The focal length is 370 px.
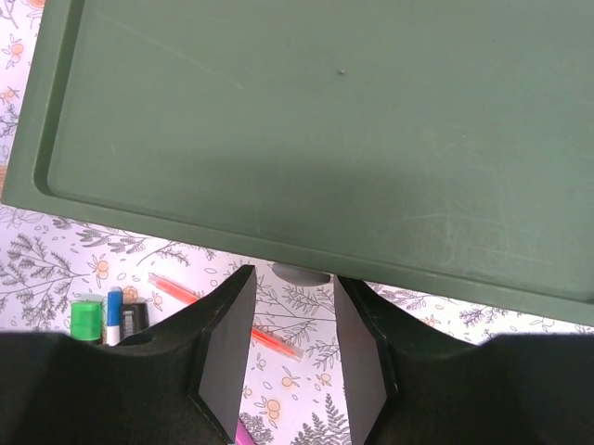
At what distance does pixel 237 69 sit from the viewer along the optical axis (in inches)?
4.64

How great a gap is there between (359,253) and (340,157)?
0.03m

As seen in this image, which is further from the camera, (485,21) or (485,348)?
(485,21)

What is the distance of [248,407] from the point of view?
31.8cm

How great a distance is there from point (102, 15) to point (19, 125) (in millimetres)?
44

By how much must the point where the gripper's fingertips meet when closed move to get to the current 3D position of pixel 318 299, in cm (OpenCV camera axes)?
(2.0, 4.4, 16.7)

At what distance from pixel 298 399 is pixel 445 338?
0.884 feet

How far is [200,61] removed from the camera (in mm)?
117

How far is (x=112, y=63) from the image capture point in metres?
0.12

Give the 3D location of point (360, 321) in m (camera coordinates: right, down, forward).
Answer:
(0.015, 0.023, 0.089)

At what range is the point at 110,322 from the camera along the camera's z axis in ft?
1.07

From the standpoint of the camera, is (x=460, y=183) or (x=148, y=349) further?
(x=460, y=183)

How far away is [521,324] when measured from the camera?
296 mm

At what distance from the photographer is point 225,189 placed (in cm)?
11.8

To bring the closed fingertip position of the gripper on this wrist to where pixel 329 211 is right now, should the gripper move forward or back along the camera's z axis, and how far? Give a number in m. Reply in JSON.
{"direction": "back", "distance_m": 0.028}

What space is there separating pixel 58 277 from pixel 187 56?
1.046 ft

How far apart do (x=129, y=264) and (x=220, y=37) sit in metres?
0.28

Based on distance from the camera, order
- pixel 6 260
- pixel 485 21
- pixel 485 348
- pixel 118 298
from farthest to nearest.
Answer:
pixel 6 260, pixel 118 298, pixel 485 21, pixel 485 348

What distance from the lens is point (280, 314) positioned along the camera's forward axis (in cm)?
32.0

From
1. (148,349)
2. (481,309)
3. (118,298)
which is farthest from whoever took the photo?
(118,298)

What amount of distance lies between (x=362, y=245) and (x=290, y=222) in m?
0.03

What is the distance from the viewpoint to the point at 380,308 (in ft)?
0.32

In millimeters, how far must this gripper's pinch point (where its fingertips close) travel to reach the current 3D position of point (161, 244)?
226

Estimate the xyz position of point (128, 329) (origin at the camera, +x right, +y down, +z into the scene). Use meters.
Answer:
(-0.150, 0.092, 0.322)

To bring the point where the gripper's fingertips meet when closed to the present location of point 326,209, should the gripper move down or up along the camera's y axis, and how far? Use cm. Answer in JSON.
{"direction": "up", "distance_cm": 2.5}

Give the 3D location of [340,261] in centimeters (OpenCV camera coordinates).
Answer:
(1.4, 1.2, 12.1)

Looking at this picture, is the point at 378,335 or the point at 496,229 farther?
the point at 496,229
